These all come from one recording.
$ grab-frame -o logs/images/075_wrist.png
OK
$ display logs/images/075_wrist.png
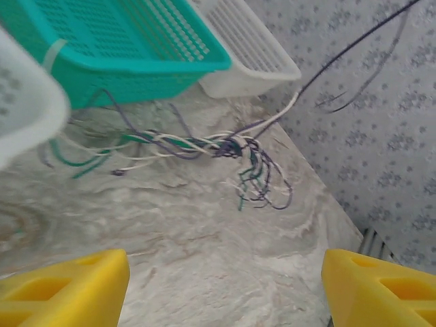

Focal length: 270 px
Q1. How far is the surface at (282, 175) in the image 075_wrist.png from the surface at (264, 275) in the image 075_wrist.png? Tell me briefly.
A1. Best guess: 22.1cm.

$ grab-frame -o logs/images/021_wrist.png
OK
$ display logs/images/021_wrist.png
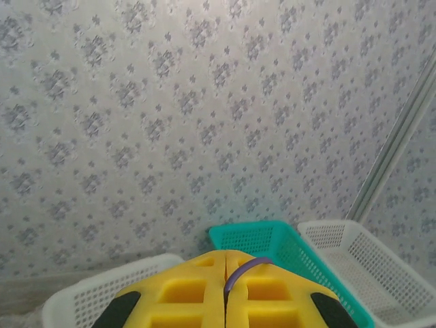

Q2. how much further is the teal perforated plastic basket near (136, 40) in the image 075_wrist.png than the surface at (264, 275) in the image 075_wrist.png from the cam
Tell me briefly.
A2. About 11.2cm further away.

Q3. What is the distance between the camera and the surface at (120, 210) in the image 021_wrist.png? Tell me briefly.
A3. Somewhere near 60.1cm.

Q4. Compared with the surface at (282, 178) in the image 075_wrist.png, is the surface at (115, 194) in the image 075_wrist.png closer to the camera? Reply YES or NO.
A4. YES

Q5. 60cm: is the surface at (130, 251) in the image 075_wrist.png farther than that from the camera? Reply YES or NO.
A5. NO

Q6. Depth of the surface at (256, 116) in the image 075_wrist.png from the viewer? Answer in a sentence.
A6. It's about 58.7cm away.

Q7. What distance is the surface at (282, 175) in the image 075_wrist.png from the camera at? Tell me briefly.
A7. Looks like 52.1cm.

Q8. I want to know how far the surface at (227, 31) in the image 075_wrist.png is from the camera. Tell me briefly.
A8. Roughly 67.2cm.

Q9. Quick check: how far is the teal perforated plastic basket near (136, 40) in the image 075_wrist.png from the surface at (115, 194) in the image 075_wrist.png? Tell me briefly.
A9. Roughly 30.4cm in a straight line.

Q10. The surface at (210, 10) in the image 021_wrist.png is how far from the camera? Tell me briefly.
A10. Roughly 47.6cm from the viewpoint.

